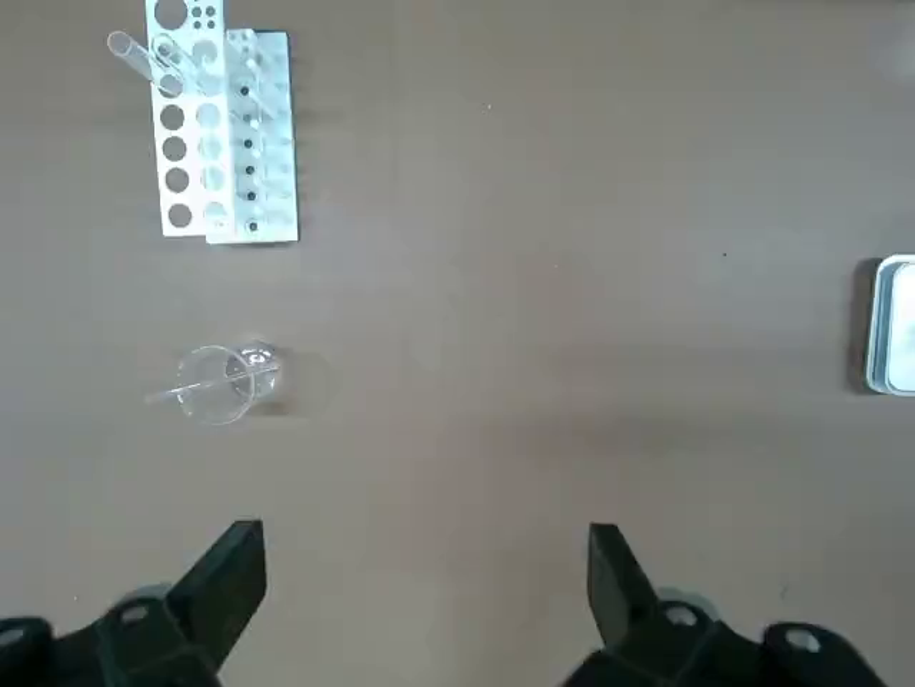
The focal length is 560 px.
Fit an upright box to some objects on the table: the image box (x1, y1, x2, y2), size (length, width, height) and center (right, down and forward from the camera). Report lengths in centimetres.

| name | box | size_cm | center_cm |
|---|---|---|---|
| clear plastic cup | [174, 341, 280, 425] | [11.7, 9.1, 2.0] | [-26.0, 4.7, 62.1] |

